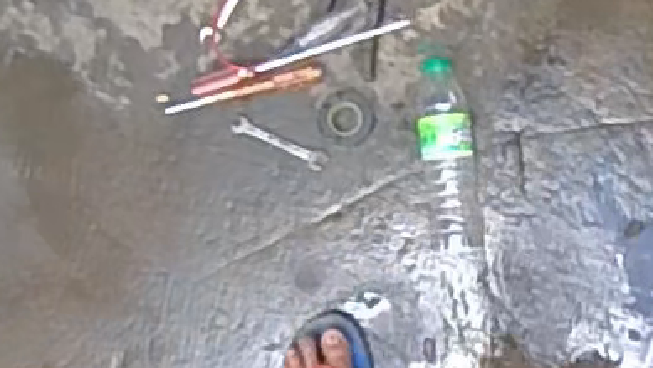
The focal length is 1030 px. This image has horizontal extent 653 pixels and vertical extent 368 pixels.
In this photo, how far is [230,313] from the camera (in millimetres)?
1206

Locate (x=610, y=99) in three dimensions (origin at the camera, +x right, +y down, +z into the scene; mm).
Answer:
(314, -93, 1153)

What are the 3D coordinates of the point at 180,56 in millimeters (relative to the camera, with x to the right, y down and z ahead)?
(-172, -150, 1221)

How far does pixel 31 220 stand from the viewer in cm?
123.7

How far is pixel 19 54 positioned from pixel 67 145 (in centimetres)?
12.9

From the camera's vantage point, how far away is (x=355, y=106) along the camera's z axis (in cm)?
119.1

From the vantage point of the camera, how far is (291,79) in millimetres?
1193

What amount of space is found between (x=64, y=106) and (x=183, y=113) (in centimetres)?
14.6

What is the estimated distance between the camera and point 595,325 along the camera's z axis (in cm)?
115.0

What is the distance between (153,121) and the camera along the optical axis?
1.233 metres

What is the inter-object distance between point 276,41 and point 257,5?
49 millimetres

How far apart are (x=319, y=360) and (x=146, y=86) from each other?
0.385 meters

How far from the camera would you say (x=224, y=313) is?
47.54 inches

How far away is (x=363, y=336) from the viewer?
1183 millimetres

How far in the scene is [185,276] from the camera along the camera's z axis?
1224 mm

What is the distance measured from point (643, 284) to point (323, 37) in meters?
0.452

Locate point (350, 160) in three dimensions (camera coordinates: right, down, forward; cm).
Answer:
(2.7, -2.7, 119.0)

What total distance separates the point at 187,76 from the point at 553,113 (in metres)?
0.423
